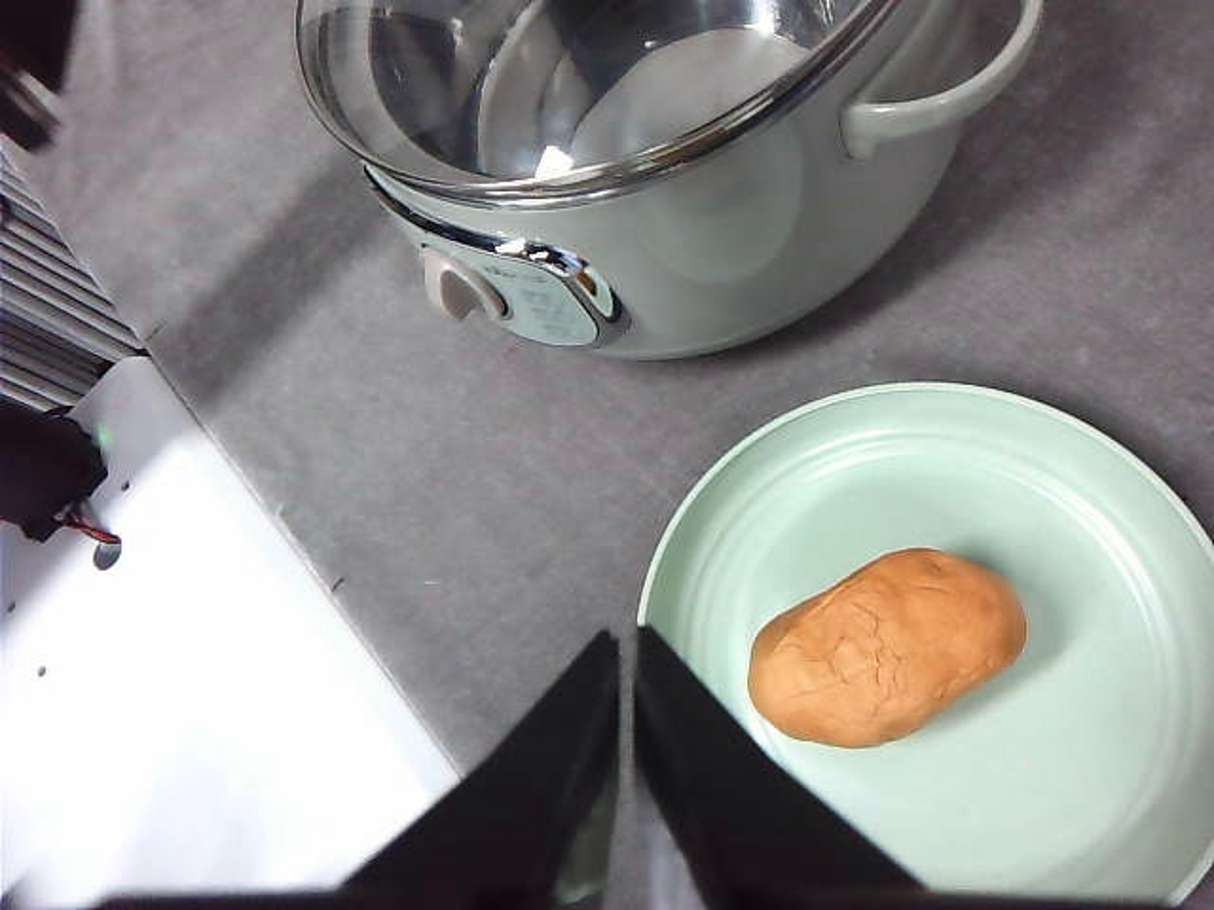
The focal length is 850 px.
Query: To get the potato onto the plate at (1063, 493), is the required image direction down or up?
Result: Up
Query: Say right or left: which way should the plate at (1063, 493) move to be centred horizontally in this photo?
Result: Left
